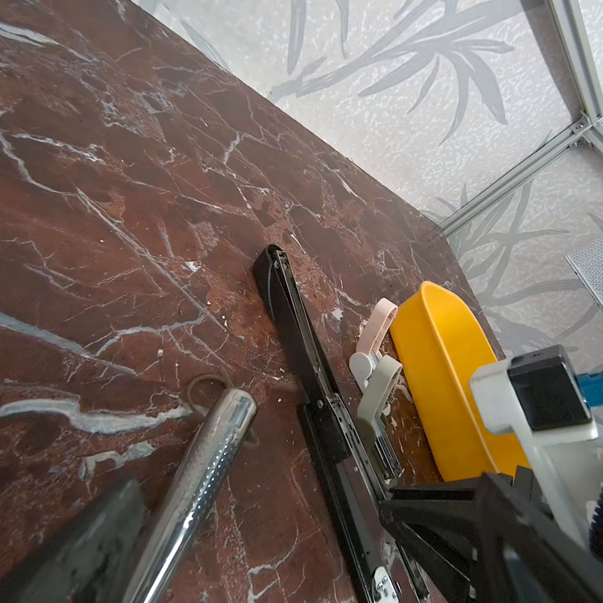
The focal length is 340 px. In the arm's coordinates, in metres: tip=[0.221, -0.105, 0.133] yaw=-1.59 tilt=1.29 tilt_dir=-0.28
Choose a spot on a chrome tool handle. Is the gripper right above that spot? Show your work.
Chrome tool handle: at (202, 470)
Going straight down, the gripper lands at: (152, 546)
Error right in the image: about 0.013 m
Error up in the image: about 0.031 m
Image right, in the arm's axes = (cos(yaw), sin(yaw)) = (cos(-1.59), sin(-1.59)) = (-0.019, -1.000)
Image up, in the arm's axes = (-sin(yaw), cos(yaw)) = (1.000, -0.019)
Move = error right * image right + error up * image up = 0.013 * (-0.019, -1.000) + 0.031 * (1.000, -0.019) = (0.031, -0.014) m
Target = tip + move = (0.221, -0.105) + (0.031, -0.014) = (0.252, -0.119) m
Length of the move = sqrt(0.031^2 + (-0.014)^2) = 0.034 m
Lined up (within 0.02 m)? 0.034 >= 0.02, so no
